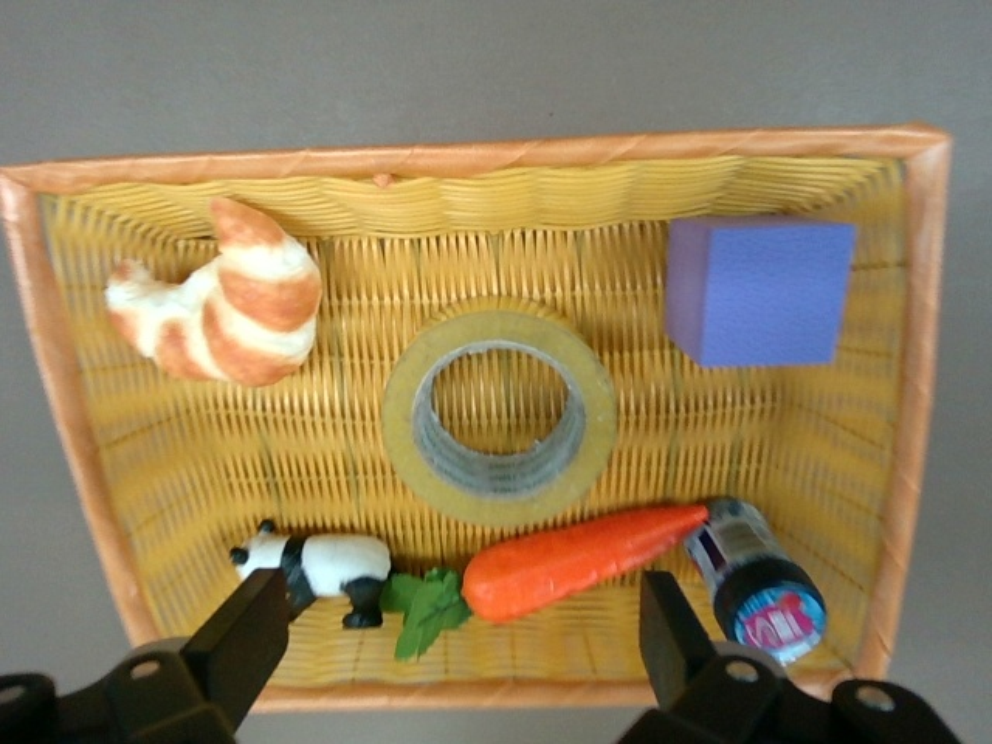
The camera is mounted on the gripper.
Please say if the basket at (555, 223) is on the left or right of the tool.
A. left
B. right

B

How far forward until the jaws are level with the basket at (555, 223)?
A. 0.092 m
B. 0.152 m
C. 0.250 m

B

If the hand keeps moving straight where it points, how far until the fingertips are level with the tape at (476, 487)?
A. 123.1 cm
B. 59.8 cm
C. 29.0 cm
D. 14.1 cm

D

